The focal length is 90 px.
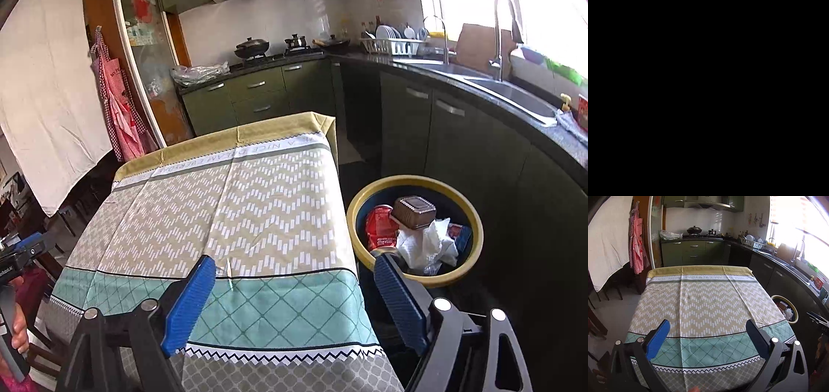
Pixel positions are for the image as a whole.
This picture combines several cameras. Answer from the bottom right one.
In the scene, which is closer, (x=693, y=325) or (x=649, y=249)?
(x=693, y=325)

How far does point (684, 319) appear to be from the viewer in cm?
26.8

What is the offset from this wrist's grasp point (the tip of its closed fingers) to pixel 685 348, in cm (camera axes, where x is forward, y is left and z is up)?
(6.9, 5.5, -9.9)

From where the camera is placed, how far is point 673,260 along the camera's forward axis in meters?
1.684

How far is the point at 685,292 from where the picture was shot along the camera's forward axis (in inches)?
14.29

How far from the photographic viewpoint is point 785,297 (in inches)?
25.65

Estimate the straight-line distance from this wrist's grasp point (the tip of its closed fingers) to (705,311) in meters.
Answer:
0.172

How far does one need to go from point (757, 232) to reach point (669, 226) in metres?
1.913

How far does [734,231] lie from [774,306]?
2.300m

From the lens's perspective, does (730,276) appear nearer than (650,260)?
Yes

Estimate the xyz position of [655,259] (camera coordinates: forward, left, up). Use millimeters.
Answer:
(1237, 825, 554)

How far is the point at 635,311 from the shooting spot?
0.866 ft

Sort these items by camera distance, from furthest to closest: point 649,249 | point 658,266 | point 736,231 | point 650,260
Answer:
point 736,231 → point 658,266 → point 650,260 → point 649,249

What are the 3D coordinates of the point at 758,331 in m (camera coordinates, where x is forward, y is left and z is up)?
(0.077, -0.051, -0.037)

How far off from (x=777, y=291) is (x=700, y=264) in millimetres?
1569

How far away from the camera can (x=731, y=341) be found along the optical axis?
22.3 centimetres

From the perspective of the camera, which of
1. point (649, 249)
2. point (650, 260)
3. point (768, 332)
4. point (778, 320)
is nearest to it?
point (768, 332)

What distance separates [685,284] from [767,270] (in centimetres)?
89.9

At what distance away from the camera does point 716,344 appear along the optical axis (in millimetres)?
214

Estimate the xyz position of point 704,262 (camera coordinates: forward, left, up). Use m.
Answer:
(1.903, 0.064, 0.685)

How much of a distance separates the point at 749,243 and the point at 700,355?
65.88 inches

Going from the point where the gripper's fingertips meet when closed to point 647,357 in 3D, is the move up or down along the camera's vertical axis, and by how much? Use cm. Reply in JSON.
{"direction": "down", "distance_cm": 1.8}

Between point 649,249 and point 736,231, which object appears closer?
point 649,249

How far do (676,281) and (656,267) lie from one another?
115.7 cm

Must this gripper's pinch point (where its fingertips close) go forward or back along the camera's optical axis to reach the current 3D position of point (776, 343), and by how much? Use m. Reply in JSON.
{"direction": "back", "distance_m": 0.074}

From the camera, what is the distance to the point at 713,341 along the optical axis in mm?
222

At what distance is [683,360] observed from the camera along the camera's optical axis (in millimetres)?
174
